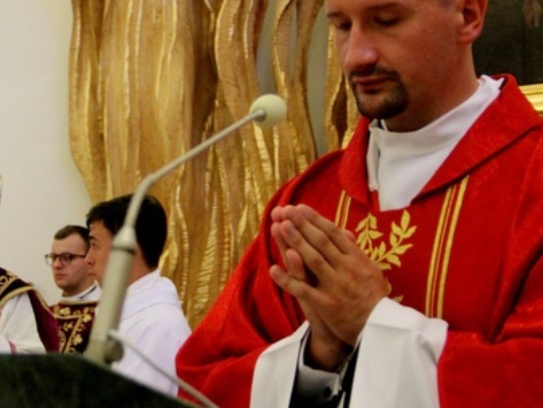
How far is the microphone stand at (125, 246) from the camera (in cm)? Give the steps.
Edge pixels: (267, 93), (86, 359)
Real span ~ 32.8 cm
Span in pixels = sqrt((267 - 86)**2 + (359 - 93)**2) = 322 px
Focal length ~ 1350 px
Distance = focal length * real span / span in pixels = 1350 * 32.8 / 322 = 137.5 cm
